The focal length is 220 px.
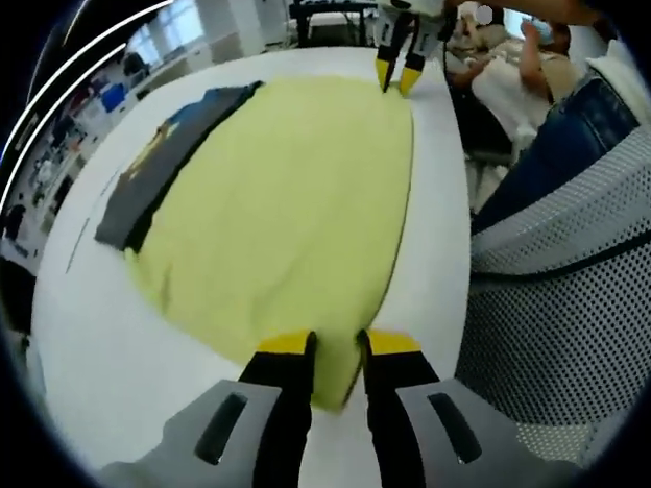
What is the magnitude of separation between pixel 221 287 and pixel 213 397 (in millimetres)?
110

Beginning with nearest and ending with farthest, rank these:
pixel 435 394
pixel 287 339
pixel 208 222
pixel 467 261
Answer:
pixel 435 394, pixel 287 339, pixel 467 261, pixel 208 222

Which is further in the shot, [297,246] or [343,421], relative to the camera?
[297,246]

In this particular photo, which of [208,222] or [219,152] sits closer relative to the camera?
[208,222]

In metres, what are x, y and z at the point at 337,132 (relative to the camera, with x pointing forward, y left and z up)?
(0.212, -0.012, 0.117)

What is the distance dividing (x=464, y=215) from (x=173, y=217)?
0.912 feet

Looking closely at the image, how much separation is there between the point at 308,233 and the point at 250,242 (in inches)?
1.81

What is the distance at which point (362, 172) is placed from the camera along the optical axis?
7.18 inches

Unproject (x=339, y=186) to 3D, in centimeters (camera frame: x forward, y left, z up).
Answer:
(17.8, -1.1, 4.8)

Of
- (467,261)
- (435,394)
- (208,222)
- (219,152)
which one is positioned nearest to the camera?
(435,394)

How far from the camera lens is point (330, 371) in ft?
0.391

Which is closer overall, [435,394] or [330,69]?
[435,394]

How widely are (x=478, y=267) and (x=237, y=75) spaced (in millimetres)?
582

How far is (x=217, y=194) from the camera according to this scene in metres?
0.196

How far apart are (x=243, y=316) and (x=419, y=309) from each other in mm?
119

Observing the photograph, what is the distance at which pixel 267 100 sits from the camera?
0.273 m

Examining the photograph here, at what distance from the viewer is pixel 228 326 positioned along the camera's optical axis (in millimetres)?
139

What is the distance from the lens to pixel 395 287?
0.139 meters

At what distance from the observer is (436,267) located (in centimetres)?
14.0

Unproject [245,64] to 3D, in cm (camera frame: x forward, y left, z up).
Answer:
(43.0, 23.0, 49.1)

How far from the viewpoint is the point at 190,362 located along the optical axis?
13.2 centimetres

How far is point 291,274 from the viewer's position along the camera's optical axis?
150 mm

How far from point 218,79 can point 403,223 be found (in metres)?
0.569
